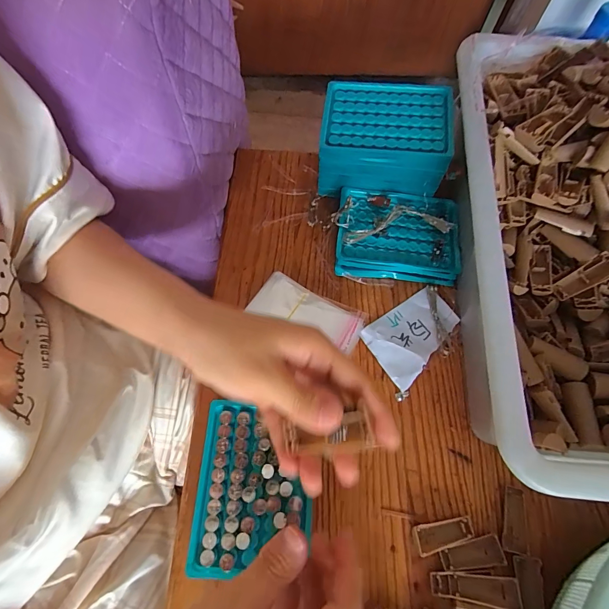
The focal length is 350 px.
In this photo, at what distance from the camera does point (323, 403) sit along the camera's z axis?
180 millimetres

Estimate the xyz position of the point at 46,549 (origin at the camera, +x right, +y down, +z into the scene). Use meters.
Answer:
(-0.209, 0.199, 0.286)

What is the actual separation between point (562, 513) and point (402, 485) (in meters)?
0.14

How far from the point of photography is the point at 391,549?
0.29 meters

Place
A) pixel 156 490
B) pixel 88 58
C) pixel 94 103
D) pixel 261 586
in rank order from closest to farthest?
1. pixel 261 586
2. pixel 88 58
3. pixel 94 103
4. pixel 156 490

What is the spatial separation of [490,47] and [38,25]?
14.60 inches

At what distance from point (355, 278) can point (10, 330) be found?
293 mm

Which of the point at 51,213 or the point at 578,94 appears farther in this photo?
the point at 578,94

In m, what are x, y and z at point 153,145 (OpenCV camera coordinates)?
(-0.120, -0.127, 0.280)

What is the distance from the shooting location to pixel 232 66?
379 millimetres

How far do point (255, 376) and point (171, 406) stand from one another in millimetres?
207

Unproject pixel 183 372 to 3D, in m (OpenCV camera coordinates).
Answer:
(-0.122, 0.068, 0.354)

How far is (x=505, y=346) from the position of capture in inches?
9.56

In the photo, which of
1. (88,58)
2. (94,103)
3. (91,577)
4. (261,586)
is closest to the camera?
(261,586)

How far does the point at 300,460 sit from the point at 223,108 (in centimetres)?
34.3

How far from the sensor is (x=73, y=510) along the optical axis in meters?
0.29

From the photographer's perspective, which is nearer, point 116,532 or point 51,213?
point 51,213

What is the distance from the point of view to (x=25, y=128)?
0.23 m

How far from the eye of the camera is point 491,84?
323mm

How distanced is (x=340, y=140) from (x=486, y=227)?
0.17m

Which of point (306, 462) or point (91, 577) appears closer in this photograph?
point (306, 462)

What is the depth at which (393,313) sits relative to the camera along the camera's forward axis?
36.9cm

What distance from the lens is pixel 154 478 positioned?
35.2 centimetres
